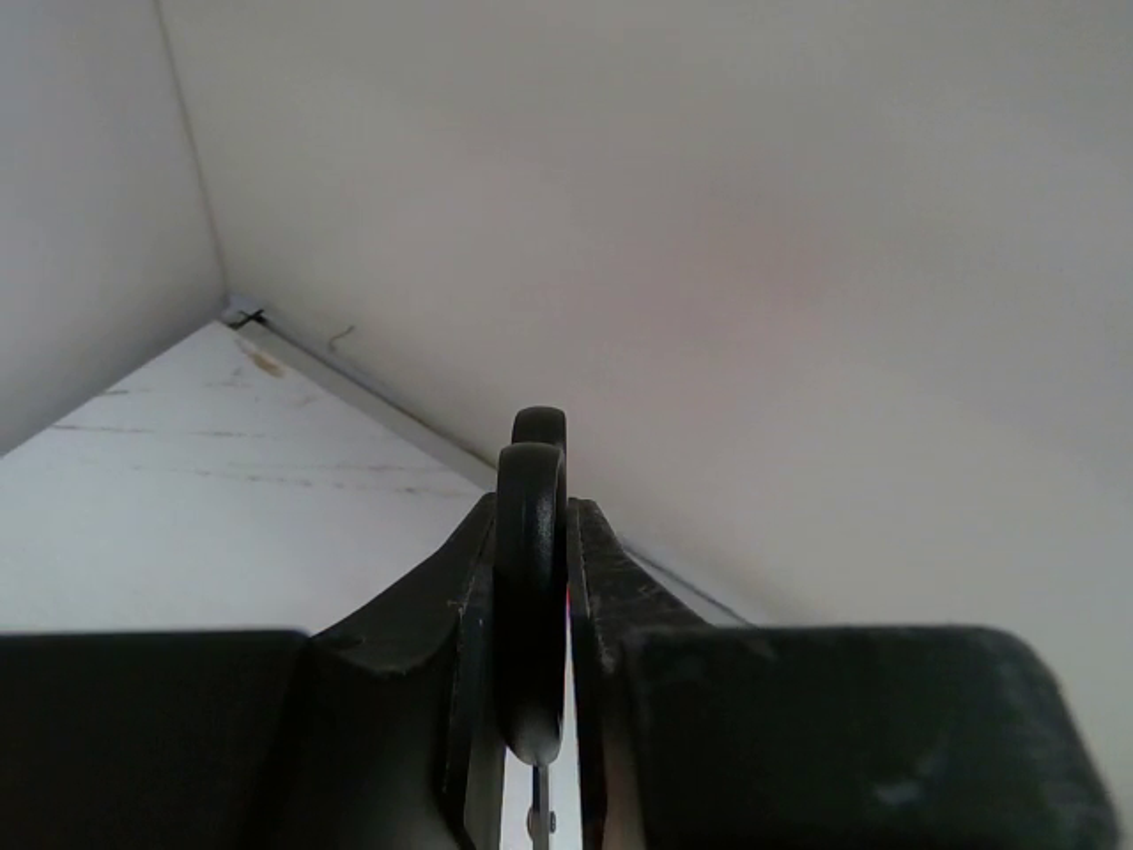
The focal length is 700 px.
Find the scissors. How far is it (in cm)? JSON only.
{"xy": [530, 602], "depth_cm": 10.6}
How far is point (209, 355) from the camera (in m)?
0.491
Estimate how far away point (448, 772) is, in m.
0.069
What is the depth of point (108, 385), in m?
0.490
